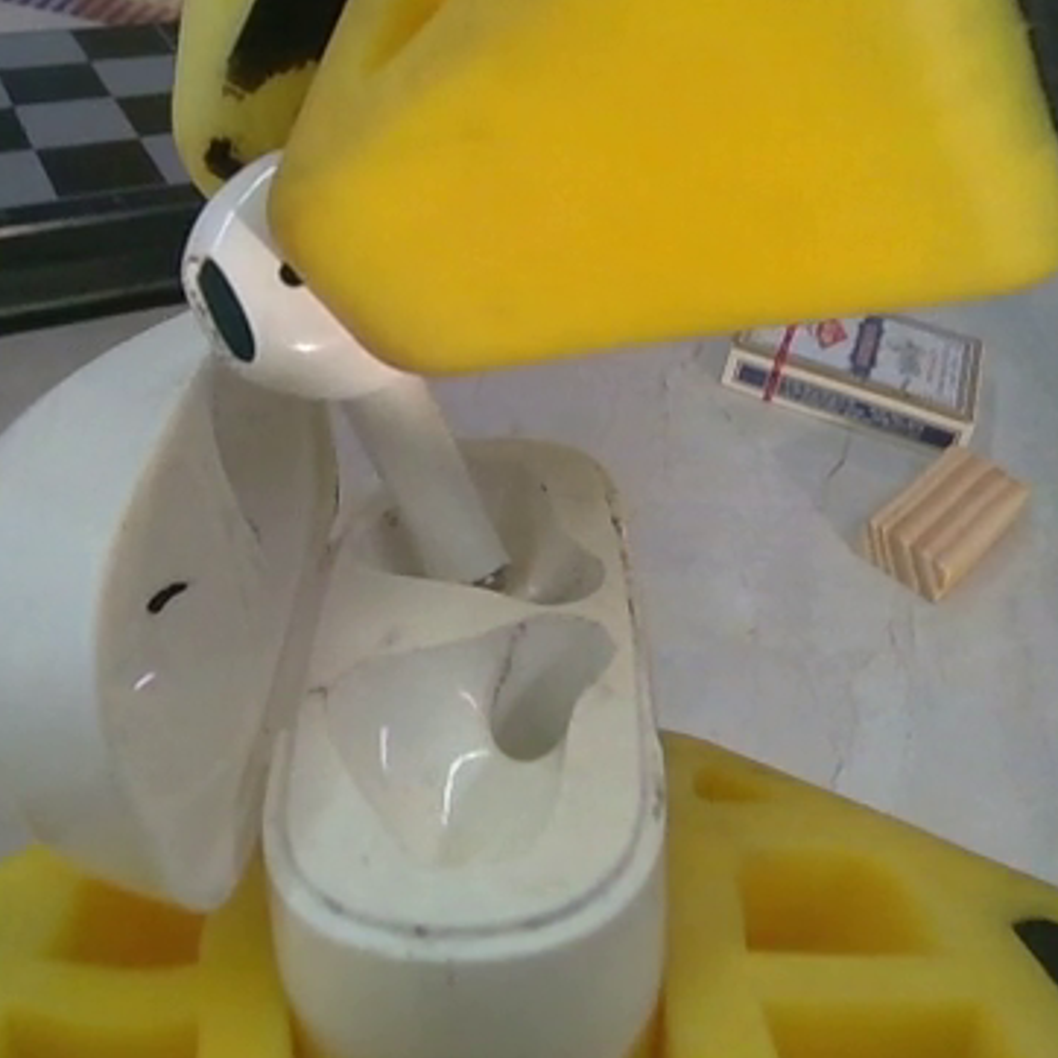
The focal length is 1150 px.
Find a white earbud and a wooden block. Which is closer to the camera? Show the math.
White earbud: at (279, 325), depth ~ 6.3 cm
Wooden block: at (942, 521), depth ~ 35.8 cm
Comparison: 6.3 < 35.8
Closer to the camera: white earbud
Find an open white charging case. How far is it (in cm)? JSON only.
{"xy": [466, 819], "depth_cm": 5.6}
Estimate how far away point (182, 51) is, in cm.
7.5
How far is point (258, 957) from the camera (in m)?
0.06
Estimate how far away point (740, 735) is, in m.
0.30
